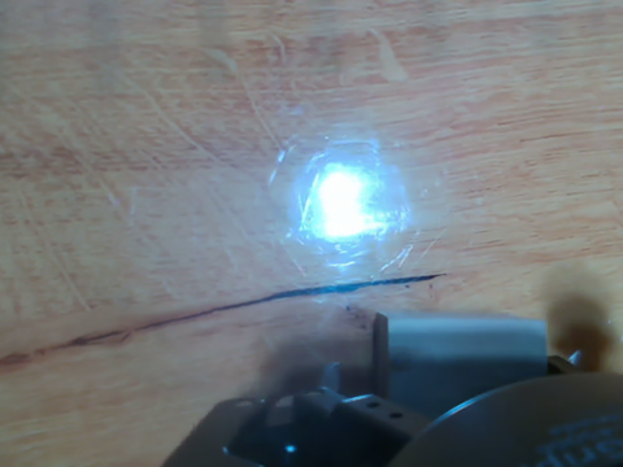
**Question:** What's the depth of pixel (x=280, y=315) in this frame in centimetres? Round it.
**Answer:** 23 cm.

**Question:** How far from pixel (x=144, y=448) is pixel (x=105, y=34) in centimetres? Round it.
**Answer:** 17 cm.

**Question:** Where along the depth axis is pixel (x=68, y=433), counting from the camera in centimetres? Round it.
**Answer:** 23 cm.

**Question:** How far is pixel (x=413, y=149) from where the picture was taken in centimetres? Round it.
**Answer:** 24 cm.

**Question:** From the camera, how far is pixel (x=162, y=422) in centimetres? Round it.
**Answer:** 23 cm.

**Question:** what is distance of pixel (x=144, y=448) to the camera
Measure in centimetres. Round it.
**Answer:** 23 cm.

